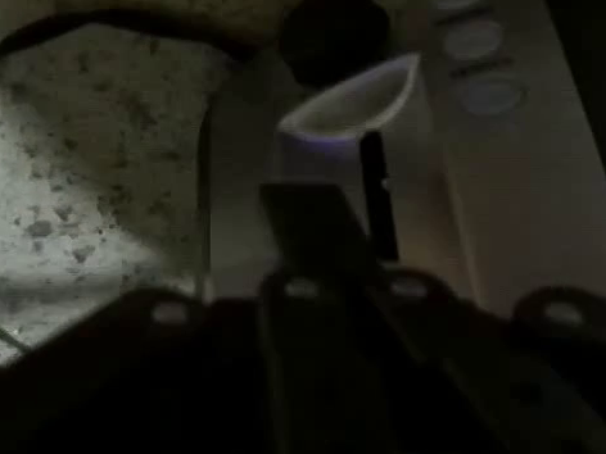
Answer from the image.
Depth estimate for the point at (x=560, y=234), please.
Answer: 0.193 m
Need depth of the point at (x=63, y=149) from the camera.
Answer: 0.330 m
Find how much deeper the point at (x=82, y=221) is than the point at (x=19, y=59) in this image.
Answer: 0.059 m
